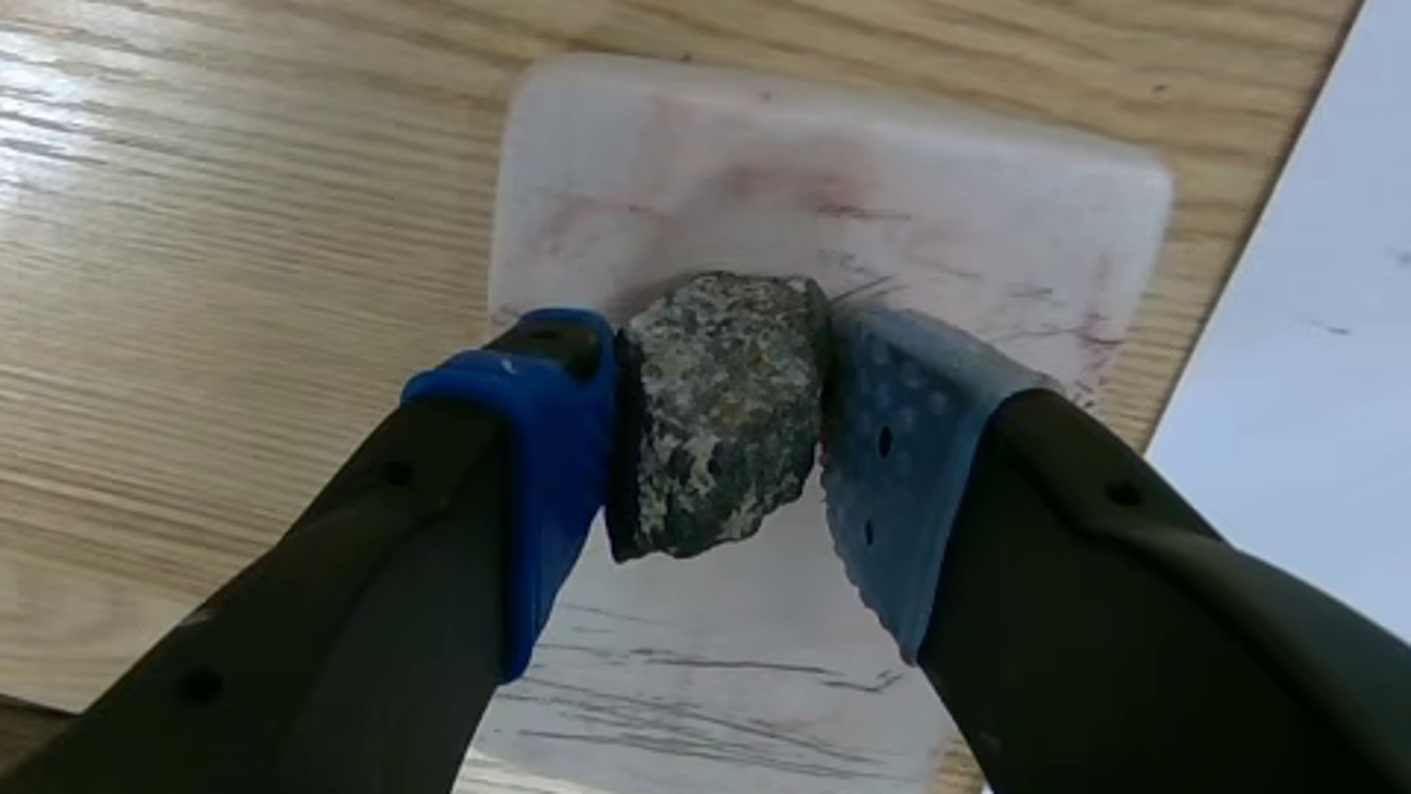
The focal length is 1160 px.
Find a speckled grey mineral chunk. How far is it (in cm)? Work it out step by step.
Location: (721, 363)
Edges: (621, 413), (818, 427)
Size in pixels = √((818 - 621)² + (427 - 413)²) = 197 px
Real size ≈ 2.1 cm
Distance from the camera = focal length · real size / size in pixels = 1160 · 2.1 / 197 = 12.4 cm
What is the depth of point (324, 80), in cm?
11.8
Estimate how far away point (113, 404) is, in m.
0.15
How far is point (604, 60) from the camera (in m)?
0.11
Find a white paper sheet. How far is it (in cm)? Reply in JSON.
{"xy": [1341, 424], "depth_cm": 11.7}
